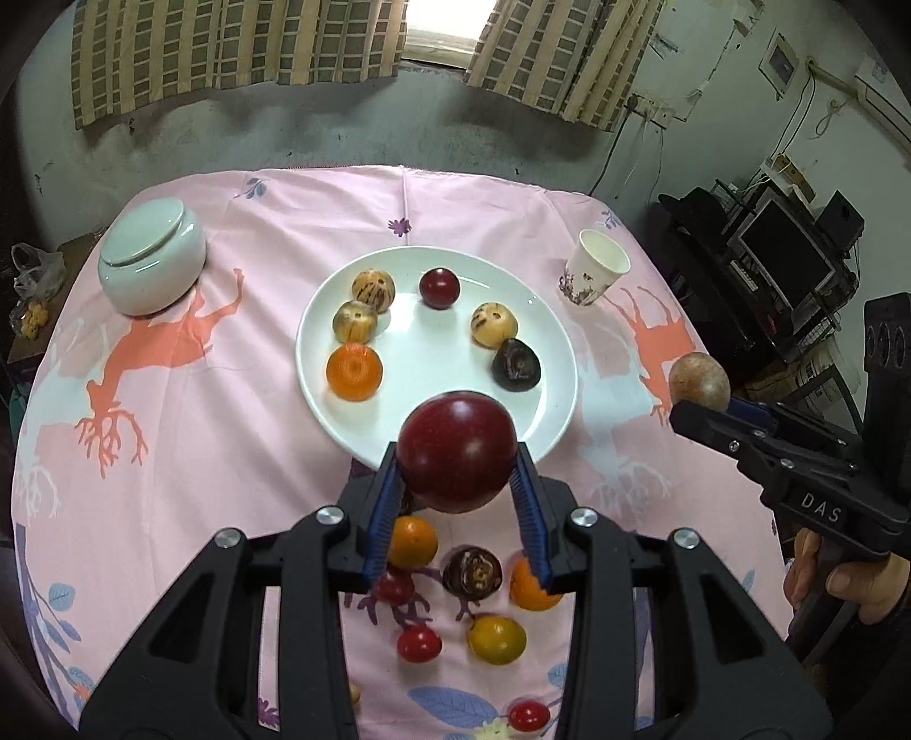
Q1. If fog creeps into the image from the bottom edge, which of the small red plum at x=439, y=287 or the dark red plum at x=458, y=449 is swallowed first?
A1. the dark red plum

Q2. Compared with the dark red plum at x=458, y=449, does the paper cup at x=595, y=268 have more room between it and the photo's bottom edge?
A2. yes

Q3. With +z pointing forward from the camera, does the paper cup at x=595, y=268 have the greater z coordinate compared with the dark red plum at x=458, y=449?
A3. yes

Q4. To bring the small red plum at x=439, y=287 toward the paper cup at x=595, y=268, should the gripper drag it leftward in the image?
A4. no

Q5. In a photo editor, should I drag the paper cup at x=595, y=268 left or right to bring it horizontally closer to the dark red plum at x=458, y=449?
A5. left

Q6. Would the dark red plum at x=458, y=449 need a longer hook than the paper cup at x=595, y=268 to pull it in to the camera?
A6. no

